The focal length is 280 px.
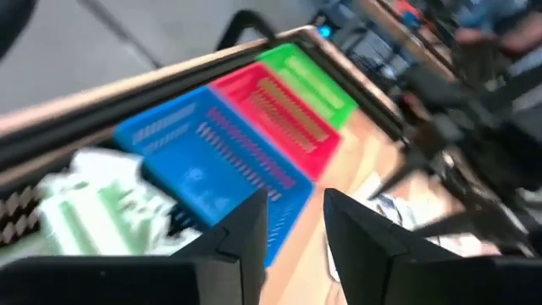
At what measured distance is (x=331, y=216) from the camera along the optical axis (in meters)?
0.10

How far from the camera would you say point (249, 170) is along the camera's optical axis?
302 millimetres

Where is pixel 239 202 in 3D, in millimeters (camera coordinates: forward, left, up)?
(287, 35, -49)

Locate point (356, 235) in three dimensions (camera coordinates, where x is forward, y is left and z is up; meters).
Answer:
(0.076, -0.023, -0.022)

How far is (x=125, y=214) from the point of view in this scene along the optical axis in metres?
0.18

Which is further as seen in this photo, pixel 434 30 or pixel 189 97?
pixel 434 30

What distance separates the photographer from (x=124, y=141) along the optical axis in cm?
19.6

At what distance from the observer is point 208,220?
0.642 ft

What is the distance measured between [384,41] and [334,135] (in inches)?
128.41

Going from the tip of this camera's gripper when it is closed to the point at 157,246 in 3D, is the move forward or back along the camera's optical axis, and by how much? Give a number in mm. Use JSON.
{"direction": "forward", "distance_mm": 66}

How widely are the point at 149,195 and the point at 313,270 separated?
18.6 centimetres

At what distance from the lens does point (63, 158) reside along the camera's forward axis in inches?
6.78

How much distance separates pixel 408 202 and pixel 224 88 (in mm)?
368

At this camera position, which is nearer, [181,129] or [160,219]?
[160,219]

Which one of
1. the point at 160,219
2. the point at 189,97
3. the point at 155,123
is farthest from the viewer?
the point at 189,97

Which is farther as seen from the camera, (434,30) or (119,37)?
(434,30)

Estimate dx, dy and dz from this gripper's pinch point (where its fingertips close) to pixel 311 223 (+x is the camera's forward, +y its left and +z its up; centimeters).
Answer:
(21.7, -3.6, -6.2)

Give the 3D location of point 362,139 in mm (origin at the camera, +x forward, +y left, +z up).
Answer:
(520, -171, 30)

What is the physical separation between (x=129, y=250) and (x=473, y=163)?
0.835 ft

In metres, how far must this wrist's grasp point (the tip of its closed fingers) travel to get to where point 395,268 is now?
0.06

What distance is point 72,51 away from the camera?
53.14 inches

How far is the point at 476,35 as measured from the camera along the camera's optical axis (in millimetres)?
1821

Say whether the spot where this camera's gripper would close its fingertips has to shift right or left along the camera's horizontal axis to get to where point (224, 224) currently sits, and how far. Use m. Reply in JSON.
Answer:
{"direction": "left", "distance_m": 0.023}

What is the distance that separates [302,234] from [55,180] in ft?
0.76

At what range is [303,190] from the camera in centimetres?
27.9

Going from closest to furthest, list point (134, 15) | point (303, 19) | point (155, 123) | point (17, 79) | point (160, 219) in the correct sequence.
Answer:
point (160, 219) < point (155, 123) < point (17, 79) < point (134, 15) < point (303, 19)

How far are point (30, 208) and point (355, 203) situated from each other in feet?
0.64
